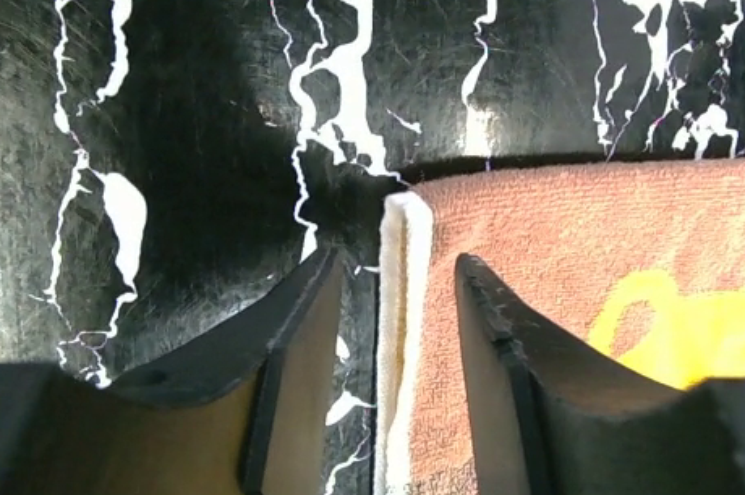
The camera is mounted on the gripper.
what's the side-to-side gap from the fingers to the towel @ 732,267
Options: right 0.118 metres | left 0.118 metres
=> right 0.118 metres
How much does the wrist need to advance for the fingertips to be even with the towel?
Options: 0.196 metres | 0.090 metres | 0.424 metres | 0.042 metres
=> 0.042 metres
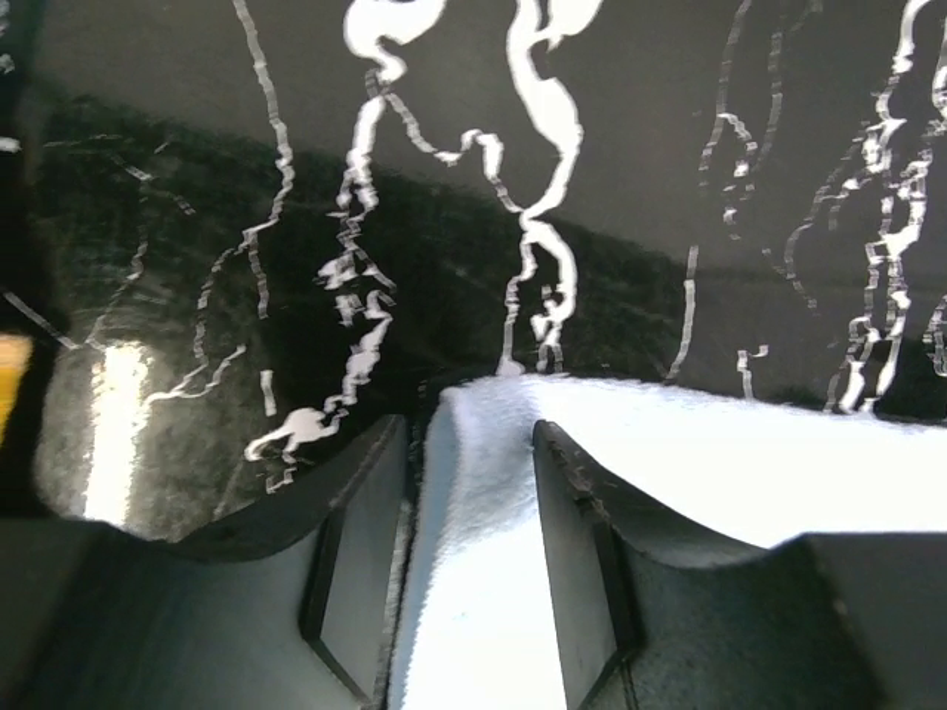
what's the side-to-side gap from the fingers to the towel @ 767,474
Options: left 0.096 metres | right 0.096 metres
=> right 0.096 metres
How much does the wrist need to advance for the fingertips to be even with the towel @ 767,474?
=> 0.011 metres
